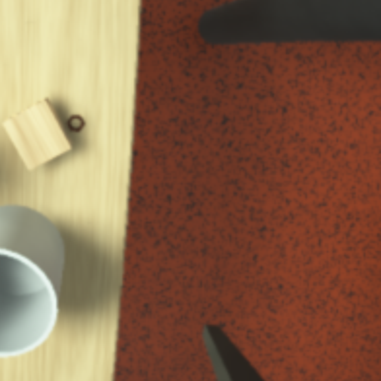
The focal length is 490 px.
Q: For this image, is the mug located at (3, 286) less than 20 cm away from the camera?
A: no
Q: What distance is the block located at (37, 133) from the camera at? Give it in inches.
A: 14 in
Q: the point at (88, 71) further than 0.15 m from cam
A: yes
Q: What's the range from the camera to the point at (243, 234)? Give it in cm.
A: 131 cm
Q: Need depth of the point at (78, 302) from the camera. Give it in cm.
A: 43 cm
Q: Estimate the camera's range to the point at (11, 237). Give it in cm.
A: 32 cm
